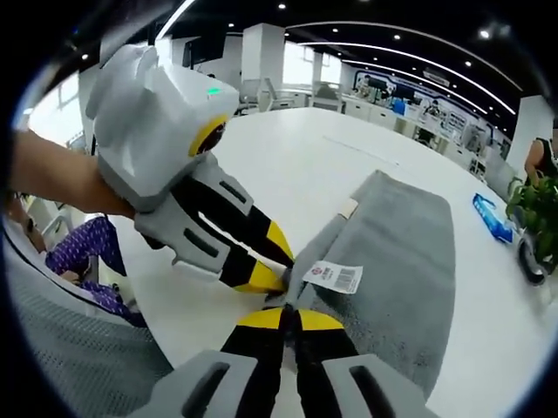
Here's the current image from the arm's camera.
* **nearest to cam (point x=425, y=237|point x=366, y=87):** point x=425, y=237
* **farther item, point x=159, y=285 vs point x=266, y=311:** point x=159, y=285
* **depth of point x=214, y=291 (centimetres):** 16
